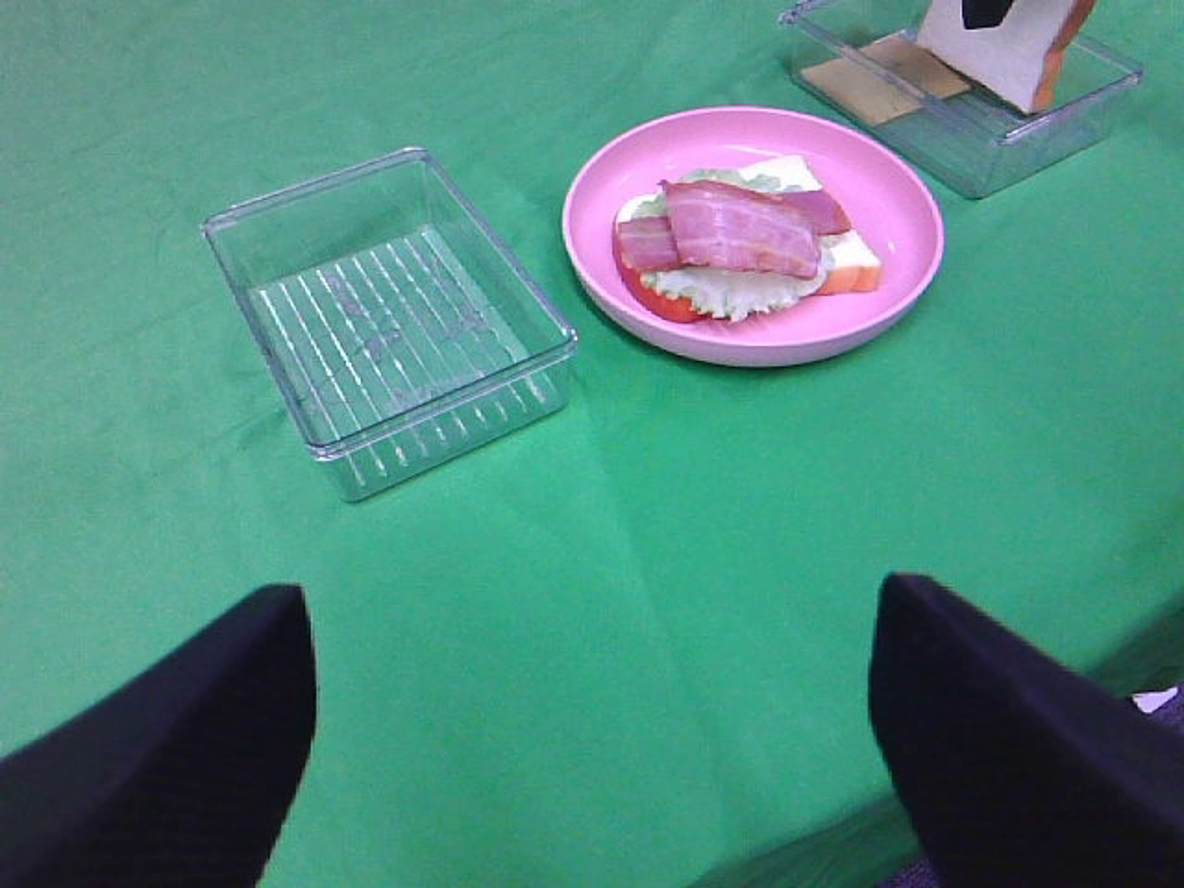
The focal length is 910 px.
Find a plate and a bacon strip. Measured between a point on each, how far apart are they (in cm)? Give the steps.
Plate: pixel (890, 204), depth ≈ 53.8 cm
Bacon strip: pixel (726, 226), depth ≈ 46.9 cm
Offset in the image plane ≈ 11.0 cm
Depth offset = 53.8 - 46.9 = 6.9 cm
Total distance = sqrt(offset in the image plane^2 + depth offset^2) = sqrt(11.0^2 + 6.9^2) = 13.0 cm
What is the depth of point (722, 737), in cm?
35.5
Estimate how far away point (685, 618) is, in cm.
38.8
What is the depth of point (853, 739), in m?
0.354
